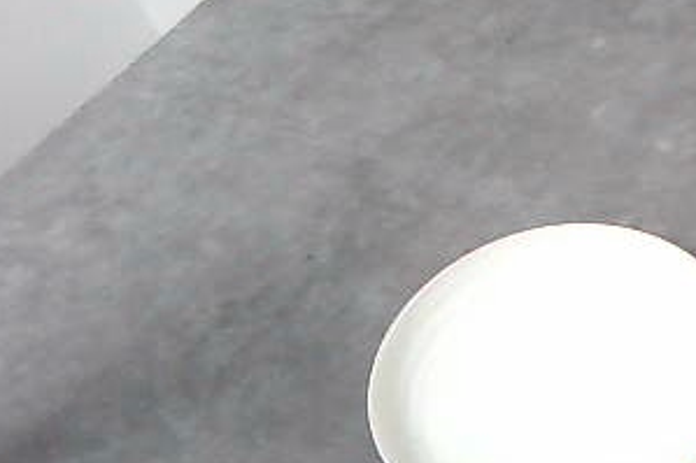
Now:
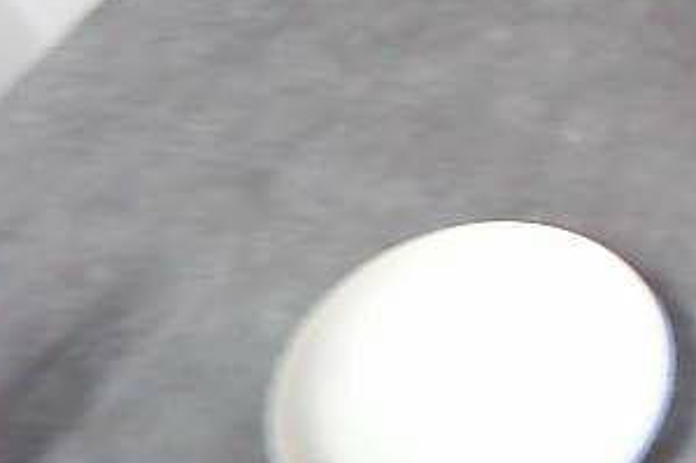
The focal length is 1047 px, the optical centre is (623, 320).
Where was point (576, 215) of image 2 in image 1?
[664, 222]
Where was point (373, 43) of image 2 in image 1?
[477, 43]
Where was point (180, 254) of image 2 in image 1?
[284, 234]
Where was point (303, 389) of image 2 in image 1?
[397, 371]
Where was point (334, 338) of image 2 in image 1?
[428, 325]
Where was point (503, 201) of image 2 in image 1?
[595, 204]
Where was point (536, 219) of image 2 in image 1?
[626, 224]
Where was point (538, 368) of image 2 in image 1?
[622, 368]
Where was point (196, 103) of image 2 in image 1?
[305, 91]
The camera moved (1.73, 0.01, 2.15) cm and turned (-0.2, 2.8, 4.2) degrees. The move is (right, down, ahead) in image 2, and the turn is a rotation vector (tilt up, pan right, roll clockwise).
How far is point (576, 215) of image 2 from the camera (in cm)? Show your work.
Match in image 1: (664, 222)
Lens distortion: small
Without the rotation = (664, 222) rotated by (0.2, -2.8, -4.2) degrees = (605, 218)
Shift in x = 605 − 576 = 29 px
Pixels from centre = 605 − 623 = -18 px
Depth = (focal length × move right − pixels from centre × move ahead) / shift = (1047 × 1.73 − (-18) × 2.15) / 29 = (1811.31 − (-38.7)) / 29 = 1850.01 / 29 = 63.8 cm
